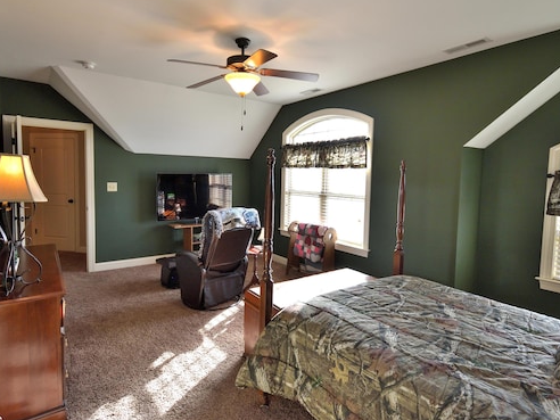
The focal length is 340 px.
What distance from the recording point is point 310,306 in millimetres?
2226

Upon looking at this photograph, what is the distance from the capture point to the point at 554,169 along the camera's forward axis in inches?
122

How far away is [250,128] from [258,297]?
3766 millimetres

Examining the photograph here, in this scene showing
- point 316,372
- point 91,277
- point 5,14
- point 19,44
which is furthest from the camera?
point 91,277

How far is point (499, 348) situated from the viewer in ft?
5.91

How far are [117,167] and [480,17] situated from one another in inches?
187

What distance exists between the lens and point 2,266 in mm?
2296

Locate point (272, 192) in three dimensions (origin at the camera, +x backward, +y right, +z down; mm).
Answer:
(-2457, -59, -125)

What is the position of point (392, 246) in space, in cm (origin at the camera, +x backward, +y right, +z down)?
(-411, 131, 43)

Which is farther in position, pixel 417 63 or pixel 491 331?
pixel 417 63

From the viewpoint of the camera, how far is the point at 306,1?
2237 millimetres

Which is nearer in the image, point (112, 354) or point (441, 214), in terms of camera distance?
point (112, 354)

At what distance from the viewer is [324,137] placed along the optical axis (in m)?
4.95

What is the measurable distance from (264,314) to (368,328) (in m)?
0.75

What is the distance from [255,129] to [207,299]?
3.21 m

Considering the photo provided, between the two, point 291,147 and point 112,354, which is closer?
point 112,354

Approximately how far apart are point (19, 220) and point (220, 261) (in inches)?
82.2

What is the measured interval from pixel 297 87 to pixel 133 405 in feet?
12.3

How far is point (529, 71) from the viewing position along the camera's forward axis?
9.57 ft

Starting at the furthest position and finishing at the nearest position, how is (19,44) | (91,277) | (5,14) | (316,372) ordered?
(91,277) → (19,44) → (5,14) → (316,372)

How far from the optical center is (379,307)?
2.25 m

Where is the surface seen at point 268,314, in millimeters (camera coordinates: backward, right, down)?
(-2377, -89, 723)

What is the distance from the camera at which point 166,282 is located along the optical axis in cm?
439
